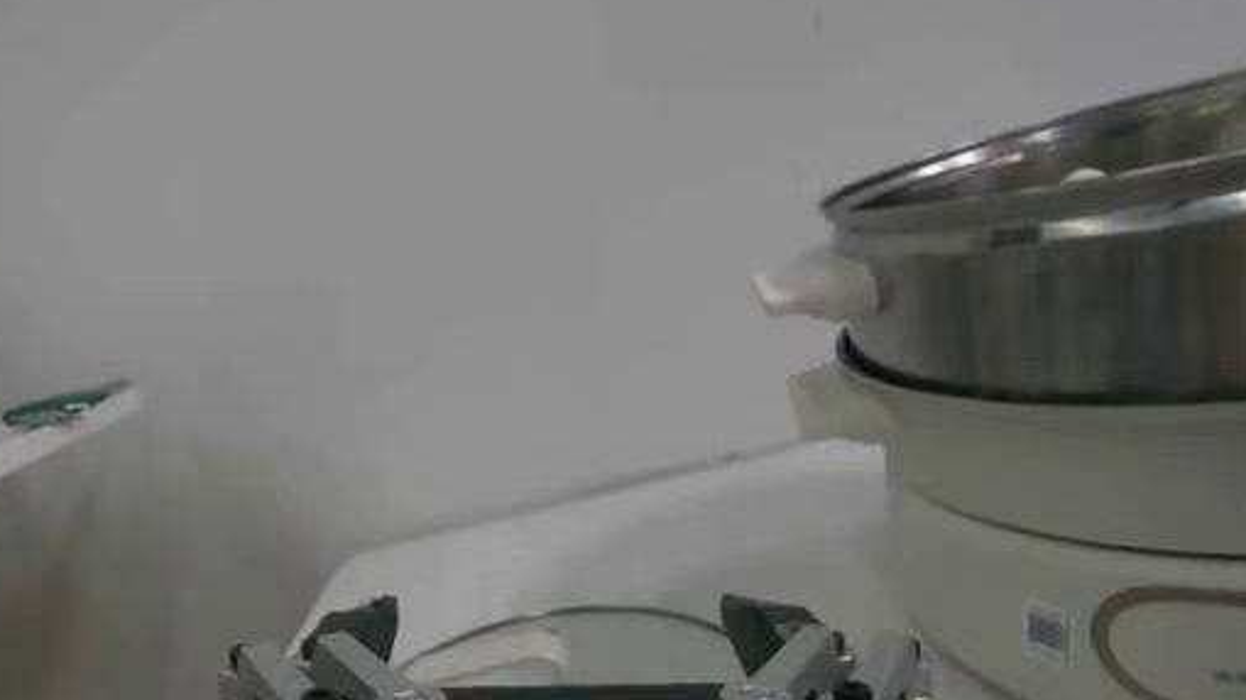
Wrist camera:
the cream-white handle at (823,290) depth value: 34.8 cm
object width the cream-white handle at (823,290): 5.6 cm
